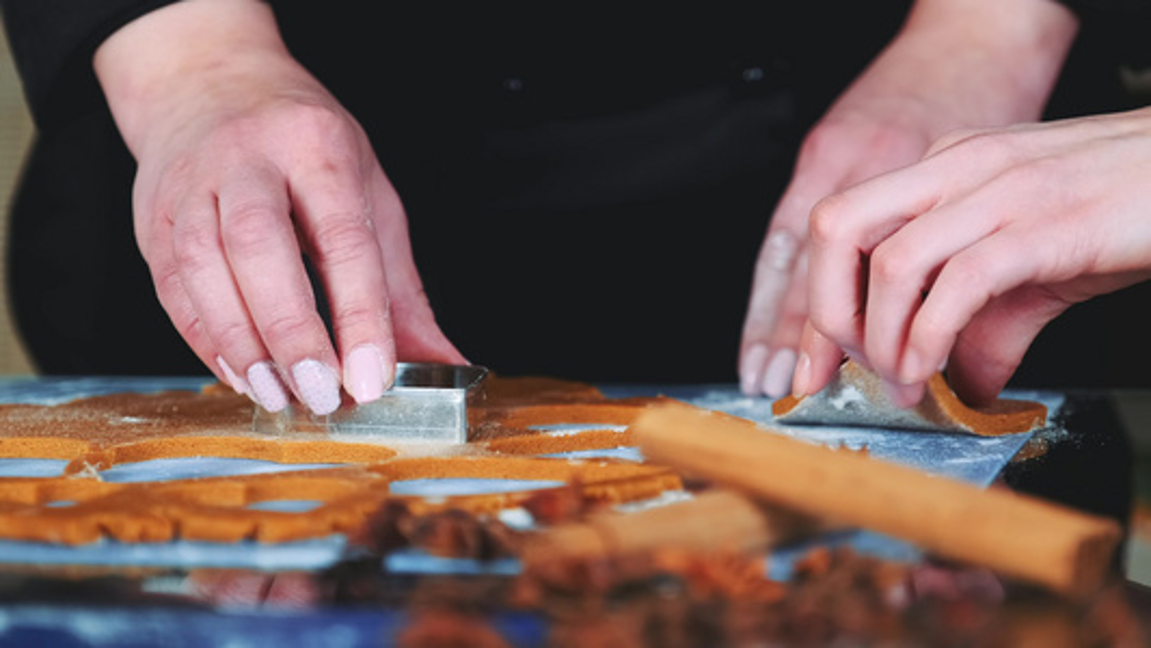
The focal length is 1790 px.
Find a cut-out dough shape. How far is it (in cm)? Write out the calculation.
Location: (927, 415)
Edges: (778, 400), (1046, 417)
Apparent span = sqrt((1046 - 778)^2 + (417 - 400)^2) = 269 px
Actual span ≈ 7.3 cm
Depth = focal length * actual span / apparent span = 1790 * 7.3 / 269 = 48.6 cm
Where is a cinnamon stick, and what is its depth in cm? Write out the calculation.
Location: (886, 500)
Edges: (631, 426), (1106, 560)
Apparent span = sqrt((1106 - 631)^2 + (560 - 426)^2) = 494 px
Actual span ≈ 9.4 cm
Depth = focal length * actual span / apparent span = 1790 * 9.4 / 494 = 34.1 cm
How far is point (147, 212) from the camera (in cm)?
51.1
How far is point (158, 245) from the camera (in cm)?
50.4
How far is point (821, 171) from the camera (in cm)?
57.5
